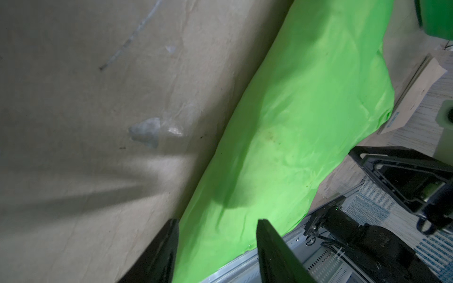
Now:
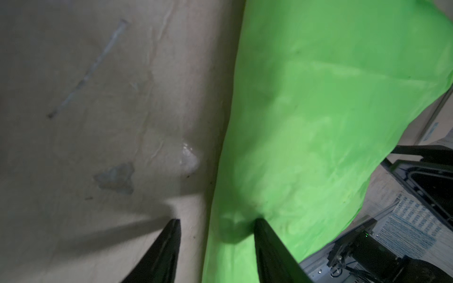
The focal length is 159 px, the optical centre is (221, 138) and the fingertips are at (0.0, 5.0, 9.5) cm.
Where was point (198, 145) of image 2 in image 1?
[212, 109]
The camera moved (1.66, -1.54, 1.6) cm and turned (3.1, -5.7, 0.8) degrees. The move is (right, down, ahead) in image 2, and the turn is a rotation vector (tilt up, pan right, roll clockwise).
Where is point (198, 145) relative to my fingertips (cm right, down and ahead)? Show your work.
In image 1: (212, 109)
Lens distortion: small
Corrected for the turn = (212, 109) rotated by (-3.1, 5.7, -0.8) degrees = (228, 118)
Parallax in x = 228 - 198 = 30 px
Pixels from centre = 228 - 221 = 7 px
Depth = (focal length * move right - pixels from centre * move ahead) / parallax = (159 * 1.66 - 7 * 1.6) / 30 = (263.94 - 11.2) / 30 = 252.74 / 30 = 8.4 cm
Right of the camera = (x - centre x) * depth / focal length = (198 - 221) * 8.4 / 159 = -1.2 cm
Down from the camera = (y - centre y) * depth / focal length = (145 - 138) * 8.4 / 159 = 0.4 cm
From the fingertips = (right, down, depth) - fingertips = (-1.2, 0.4, 8.4) - (0.0, 5.0, 9.5) = (-1.2, -4.6, -1.1) cm
If I closed now, would that point be between the fingertips? no
